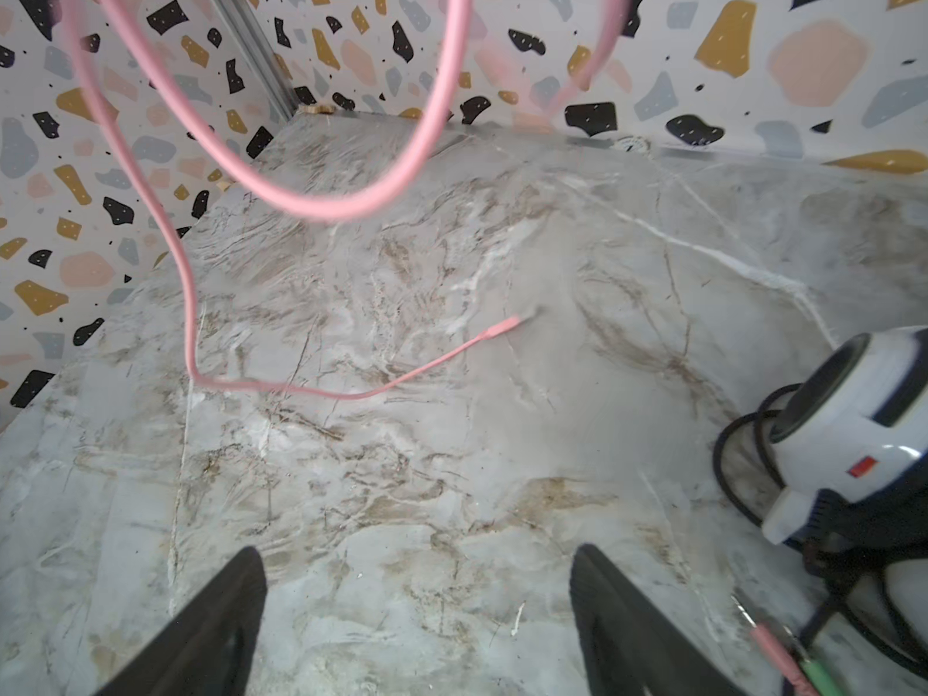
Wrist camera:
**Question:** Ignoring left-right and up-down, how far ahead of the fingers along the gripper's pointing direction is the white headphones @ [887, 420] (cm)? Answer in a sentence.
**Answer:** In the gripper's forward direction, the gap from the tips to the white headphones @ [887, 420] measures 6.8 cm.

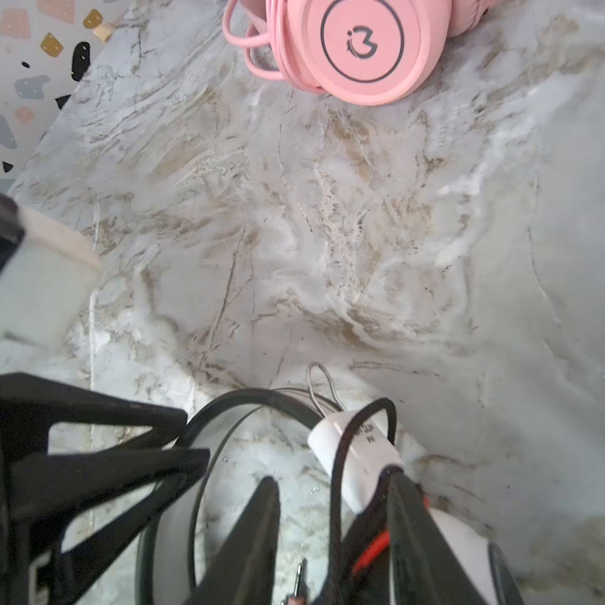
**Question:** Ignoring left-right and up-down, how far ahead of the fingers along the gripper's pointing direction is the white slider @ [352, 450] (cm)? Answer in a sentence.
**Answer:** In the gripper's forward direction, the gap from the tips to the white slider @ [352, 450] measures 3.4 cm.

